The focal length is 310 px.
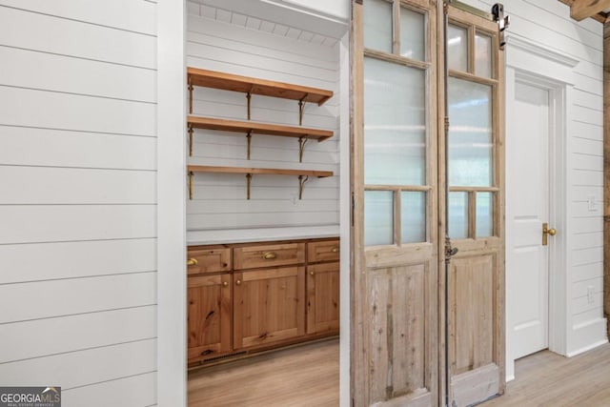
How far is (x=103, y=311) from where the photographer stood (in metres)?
1.22

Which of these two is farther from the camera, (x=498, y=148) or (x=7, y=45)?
(x=498, y=148)

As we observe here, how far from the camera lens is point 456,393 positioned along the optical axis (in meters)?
1.78

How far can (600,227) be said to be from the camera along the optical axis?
2771 mm

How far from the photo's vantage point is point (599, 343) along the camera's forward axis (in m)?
2.70

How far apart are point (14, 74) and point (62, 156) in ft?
1.02

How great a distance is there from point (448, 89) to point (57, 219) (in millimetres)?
2000

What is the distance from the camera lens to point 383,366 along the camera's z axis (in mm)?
1594

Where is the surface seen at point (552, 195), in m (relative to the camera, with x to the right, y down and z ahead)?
(2.01, -0.06, 2.53)

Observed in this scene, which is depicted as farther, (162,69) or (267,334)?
(267,334)

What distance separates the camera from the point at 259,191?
292 centimetres

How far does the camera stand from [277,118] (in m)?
2.99

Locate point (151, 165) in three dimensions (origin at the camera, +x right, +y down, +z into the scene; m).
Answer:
(-0.63, -0.16, 1.27)

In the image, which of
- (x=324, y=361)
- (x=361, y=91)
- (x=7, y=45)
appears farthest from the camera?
(x=324, y=361)

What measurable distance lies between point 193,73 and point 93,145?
4.58 ft

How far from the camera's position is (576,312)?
2.56 m

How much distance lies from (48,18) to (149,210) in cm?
77

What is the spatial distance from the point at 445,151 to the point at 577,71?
188 centimetres

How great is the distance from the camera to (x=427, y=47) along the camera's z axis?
1705 mm

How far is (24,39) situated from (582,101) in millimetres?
3686

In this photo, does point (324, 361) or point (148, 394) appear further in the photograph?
point (324, 361)

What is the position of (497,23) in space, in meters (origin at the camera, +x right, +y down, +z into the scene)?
(1.21, -1.13, 1.95)

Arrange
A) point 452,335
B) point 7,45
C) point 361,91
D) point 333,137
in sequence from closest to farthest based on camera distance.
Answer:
point 7,45 < point 361,91 < point 452,335 < point 333,137
